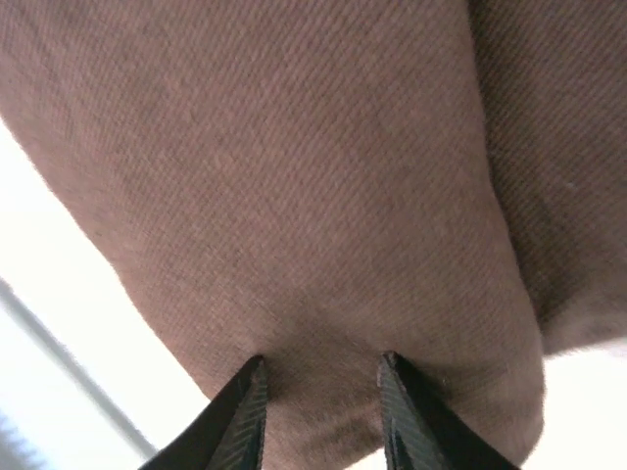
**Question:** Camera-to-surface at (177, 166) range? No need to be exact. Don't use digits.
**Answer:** Three inches

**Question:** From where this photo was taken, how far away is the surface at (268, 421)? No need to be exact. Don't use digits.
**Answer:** Four inches

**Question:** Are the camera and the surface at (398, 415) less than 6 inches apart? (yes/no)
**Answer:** Yes

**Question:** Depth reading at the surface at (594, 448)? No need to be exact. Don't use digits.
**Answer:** Four inches

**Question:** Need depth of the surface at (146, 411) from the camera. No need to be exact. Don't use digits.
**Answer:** Eight inches

